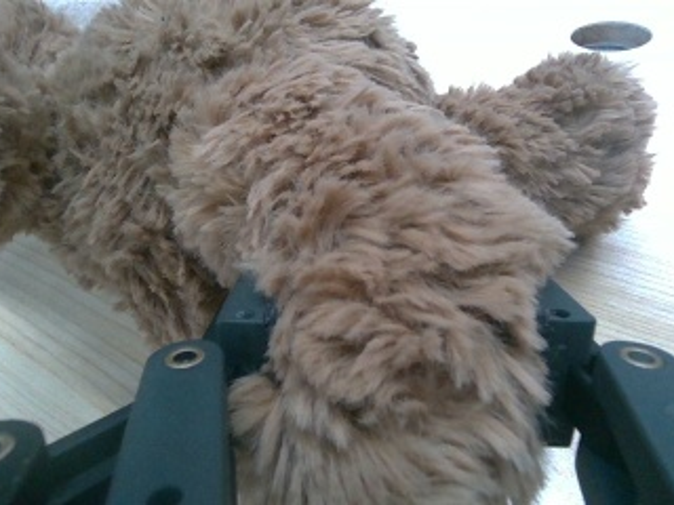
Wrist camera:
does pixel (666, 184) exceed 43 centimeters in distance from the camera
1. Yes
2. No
2
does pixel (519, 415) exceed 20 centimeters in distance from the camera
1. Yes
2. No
2
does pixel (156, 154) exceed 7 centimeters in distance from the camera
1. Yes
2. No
1
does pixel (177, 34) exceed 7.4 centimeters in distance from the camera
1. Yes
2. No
1
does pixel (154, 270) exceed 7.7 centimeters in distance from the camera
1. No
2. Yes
2
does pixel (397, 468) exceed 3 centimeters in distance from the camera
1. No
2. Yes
2
